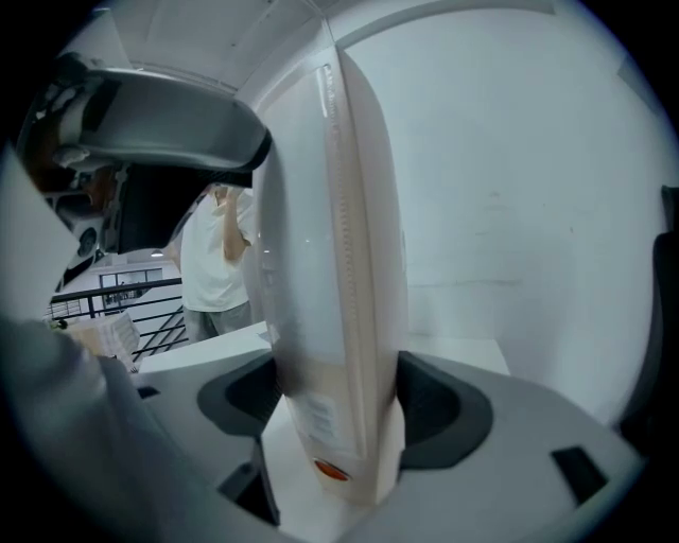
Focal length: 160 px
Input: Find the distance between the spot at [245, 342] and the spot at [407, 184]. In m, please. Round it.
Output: 0.67m
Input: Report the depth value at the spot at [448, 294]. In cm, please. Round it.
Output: 35cm
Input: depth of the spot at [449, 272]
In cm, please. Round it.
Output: 35cm
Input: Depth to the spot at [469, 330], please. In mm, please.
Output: 323mm
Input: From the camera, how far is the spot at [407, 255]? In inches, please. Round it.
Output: 16in
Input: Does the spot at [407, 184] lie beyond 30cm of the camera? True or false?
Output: true
